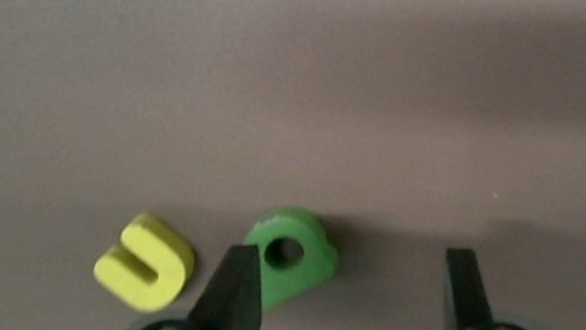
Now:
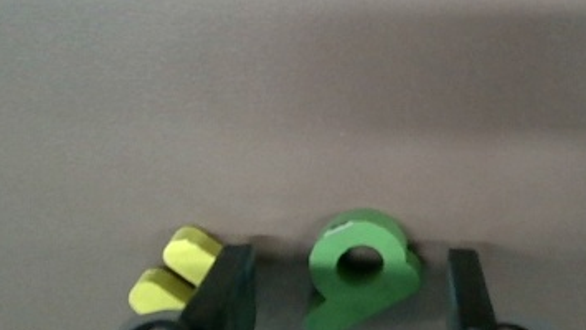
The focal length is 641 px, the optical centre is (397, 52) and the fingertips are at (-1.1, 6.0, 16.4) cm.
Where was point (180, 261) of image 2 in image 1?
[136, 242]
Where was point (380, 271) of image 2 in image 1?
[300, 259]
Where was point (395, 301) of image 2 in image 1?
[311, 284]
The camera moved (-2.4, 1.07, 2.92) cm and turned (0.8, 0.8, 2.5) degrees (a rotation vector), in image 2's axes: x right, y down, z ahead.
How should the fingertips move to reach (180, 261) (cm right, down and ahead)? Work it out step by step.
Same point in image 1: (136, 242)
Lens distortion: small
Without the rotation = (136, 242) rotated by (-0.8, -0.8, -2.5) degrees = (133, 264)
Parallax in x = 133 - 180 = -47 px
Pixels from centre = 133 - 397 = -264 px
Depth = (focal length * move right - pixels from centre * move ahead) / parallax = (641 * (-2.4) - (-264) * 2.92) / (-47) = (-1538.4 - (-770.88)) / (-47) = -767.52 / (-47) = 16.3 cm
Right of the camera = (x - centre x) * depth / focal length = (180 - 397) * 16.3 / 641 = -5.5 cm
Down from the camera = (y - centre y) * depth / focal length = (261 - 52) * 16.3 / 641 = 5.3 cm
Offset = (right, down, depth) - fingertips = (-5.5, 5.3, 16.3) - (-1.1, 6.0, 16.4) = (-4.4, -0.7, -0.1) cm
If I closed now, would that point be between the fingertips? maybe
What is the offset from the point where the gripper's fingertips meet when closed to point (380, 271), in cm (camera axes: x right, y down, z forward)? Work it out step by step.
Same point in image 1: (300, 259)
Lens distortion: small
Without the rotation = (300, 259) rotated by (-0.8, -0.8, -2.5) degrees = (300, 274)
Parallax in x = 300 - 380 = -80 px
Pixels from centre = 300 - 397 = -97 px
Depth = (focal length * move right - pixels from centre * move ahead) / parallax = (641 * (-2.4) - (-97) * 2.92) / (-80) = (-1538.4 - (-283.24)) / (-80) = -1255.16 / (-80) = 15.7 cm
Right of the camera = (x - centre x) * depth / focal length = (380 - 397) * 15.7 / 641 = -0.4 cm
Down from the camera = (y - centre y) * depth / focal length = (271 - 52) * 15.7 / 641 = 5.4 cm
Offset = (right, down, depth) - fingertips = (-0.4, 5.4, 15.7) - (-1.1, 6.0, 16.4) = (0.7, -0.6, -0.7) cm
If I closed now, would that point be between the fingertips? yes
